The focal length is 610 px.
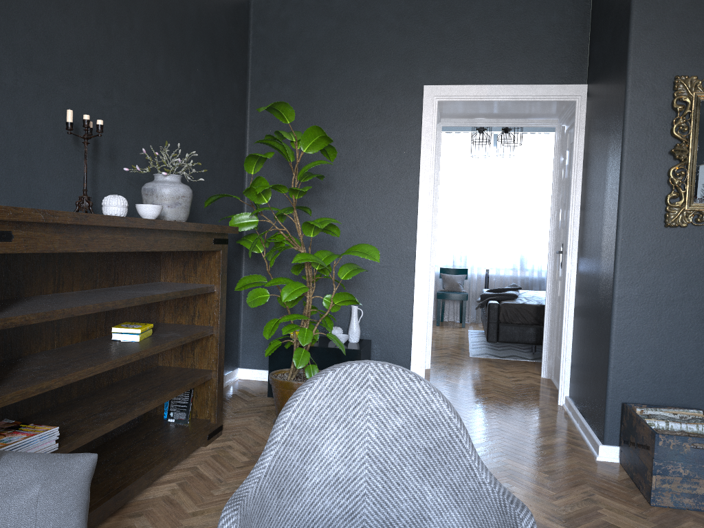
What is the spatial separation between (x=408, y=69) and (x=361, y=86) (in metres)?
0.37

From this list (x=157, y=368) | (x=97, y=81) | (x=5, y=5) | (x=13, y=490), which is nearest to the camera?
(x=13, y=490)

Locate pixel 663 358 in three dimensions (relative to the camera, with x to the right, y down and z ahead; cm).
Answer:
(164, 45, 320)

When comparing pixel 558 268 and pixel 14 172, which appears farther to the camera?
pixel 558 268

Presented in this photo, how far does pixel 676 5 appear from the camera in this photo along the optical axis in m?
3.12

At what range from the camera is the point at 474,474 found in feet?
4.53

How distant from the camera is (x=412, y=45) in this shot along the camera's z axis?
14.7ft

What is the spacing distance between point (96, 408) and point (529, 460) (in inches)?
84.9

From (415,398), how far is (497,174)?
7.80 m

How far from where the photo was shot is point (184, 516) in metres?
2.41

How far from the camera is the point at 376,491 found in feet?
4.87

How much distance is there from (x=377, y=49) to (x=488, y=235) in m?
5.25

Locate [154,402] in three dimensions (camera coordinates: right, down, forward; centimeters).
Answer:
(-88, 57, 271)

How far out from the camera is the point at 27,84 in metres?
2.39

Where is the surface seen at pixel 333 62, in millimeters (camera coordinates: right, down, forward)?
(-138, -1591, 4602)

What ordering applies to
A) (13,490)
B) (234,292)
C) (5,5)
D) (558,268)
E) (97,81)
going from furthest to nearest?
(558,268)
(234,292)
(97,81)
(5,5)
(13,490)

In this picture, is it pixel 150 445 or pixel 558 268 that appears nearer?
pixel 150 445

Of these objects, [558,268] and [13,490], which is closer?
[13,490]

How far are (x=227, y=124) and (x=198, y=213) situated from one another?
795mm

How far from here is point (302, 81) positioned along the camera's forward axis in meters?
4.65

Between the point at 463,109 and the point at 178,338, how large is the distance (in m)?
3.16

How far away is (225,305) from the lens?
3.38 meters

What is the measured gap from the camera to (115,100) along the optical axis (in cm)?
298
